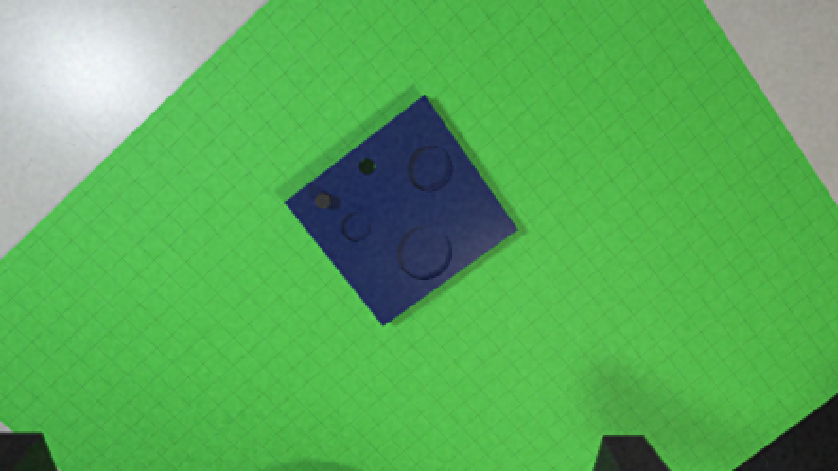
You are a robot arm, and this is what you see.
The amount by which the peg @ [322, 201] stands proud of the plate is 0.8 centimetres.
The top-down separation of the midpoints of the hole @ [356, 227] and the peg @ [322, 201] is 2.5 centimetres.
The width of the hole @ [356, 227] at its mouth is 1.8 centimetres.
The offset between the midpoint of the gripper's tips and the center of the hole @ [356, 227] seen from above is 1.3 centimetres.
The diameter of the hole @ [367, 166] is 1.0 centimetres.
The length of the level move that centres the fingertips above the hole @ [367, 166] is 4.9 centimetres.
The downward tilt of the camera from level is 79 deg.
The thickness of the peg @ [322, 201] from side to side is 0.9 centimetres.
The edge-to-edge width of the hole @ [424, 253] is 3.3 centimetres.
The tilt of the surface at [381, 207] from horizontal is 0 deg.
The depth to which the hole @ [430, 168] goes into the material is 0.6 centimetres.
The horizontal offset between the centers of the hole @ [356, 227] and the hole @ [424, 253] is 4.4 centimetres.
